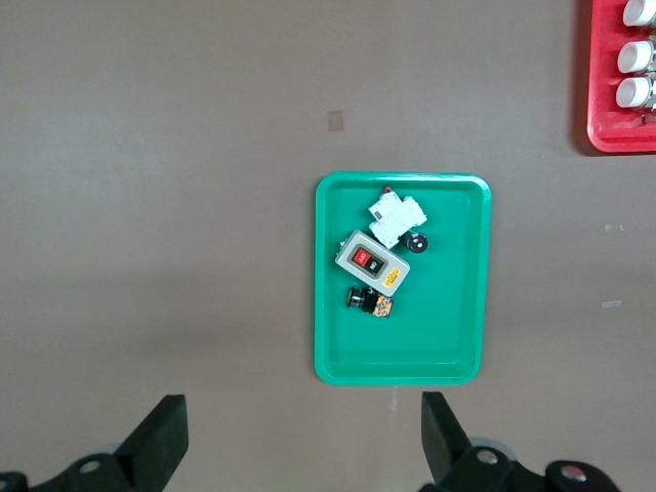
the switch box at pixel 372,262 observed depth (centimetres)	56.9
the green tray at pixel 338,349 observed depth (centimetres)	63.9
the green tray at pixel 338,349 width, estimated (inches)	10.5
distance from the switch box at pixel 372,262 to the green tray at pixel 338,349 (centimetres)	16.4
